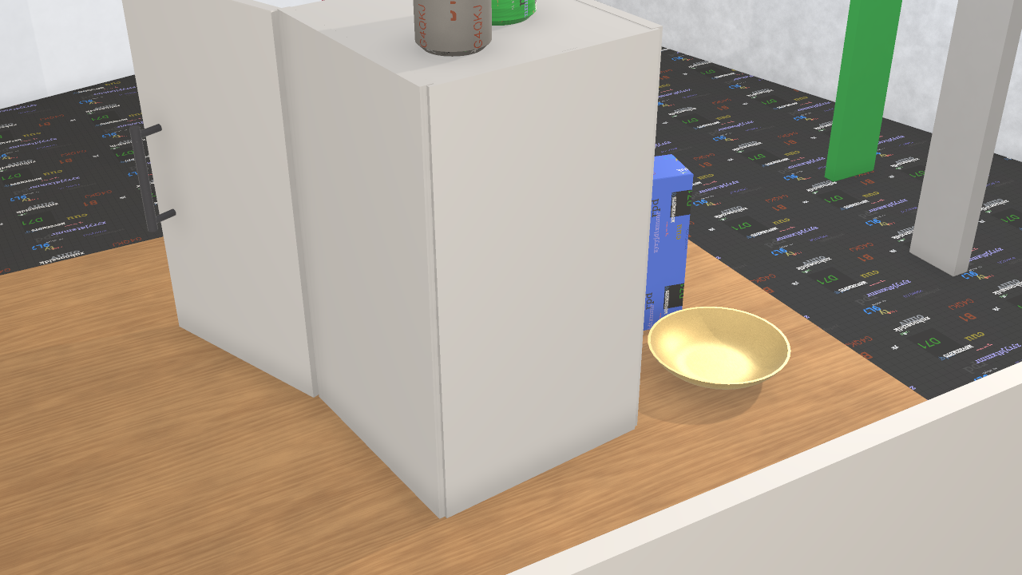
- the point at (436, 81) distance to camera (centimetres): 89.8
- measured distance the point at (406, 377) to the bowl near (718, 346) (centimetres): 44.1
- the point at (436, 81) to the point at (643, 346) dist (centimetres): 55.9
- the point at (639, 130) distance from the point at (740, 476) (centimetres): 36.7
